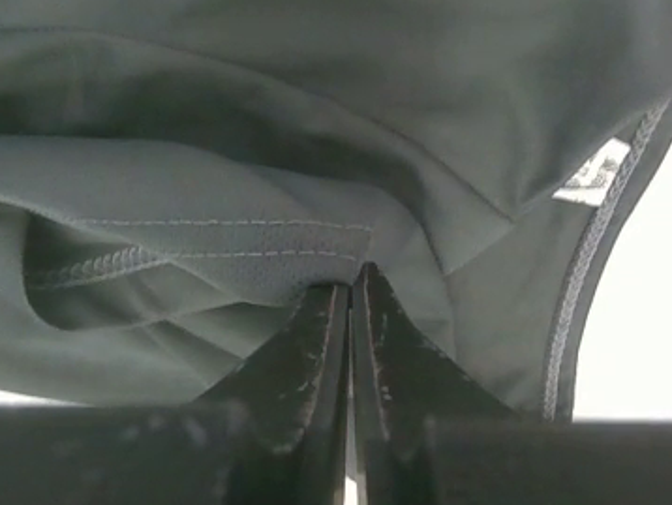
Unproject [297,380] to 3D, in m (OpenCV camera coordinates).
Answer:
(-0.005, 0.015, 0.088)

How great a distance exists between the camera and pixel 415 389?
8.5 centimetres

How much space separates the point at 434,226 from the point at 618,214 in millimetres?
56

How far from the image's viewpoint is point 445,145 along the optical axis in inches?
8.10

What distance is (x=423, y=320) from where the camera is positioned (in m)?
0.229

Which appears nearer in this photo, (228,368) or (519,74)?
(519,74)

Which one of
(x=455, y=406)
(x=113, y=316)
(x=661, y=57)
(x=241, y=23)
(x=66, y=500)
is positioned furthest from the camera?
(x=113, y=316)

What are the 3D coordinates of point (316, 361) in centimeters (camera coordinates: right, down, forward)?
(-0.2, 1.4, 9.5)

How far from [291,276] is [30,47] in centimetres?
10.6

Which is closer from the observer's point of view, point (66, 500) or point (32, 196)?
point (66, 500)

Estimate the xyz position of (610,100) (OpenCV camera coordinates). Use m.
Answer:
(0.072, -0.040, 0.187)

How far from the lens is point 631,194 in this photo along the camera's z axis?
0.702 ft

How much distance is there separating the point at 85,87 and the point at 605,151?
152 mm

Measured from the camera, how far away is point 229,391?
0.284ft

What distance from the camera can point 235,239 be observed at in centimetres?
17.1

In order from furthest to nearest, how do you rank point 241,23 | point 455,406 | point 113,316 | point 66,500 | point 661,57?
point 113,316 → point 241,23 → point 661,57 → point 455,406 → point 66,500

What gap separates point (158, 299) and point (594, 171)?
0.134 m

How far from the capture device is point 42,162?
0.641 feet

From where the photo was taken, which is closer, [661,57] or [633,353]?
[661,57]

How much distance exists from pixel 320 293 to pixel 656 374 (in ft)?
0.547

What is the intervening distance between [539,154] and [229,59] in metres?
0.091

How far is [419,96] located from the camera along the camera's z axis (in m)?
0.202

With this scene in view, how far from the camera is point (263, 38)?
0.200m
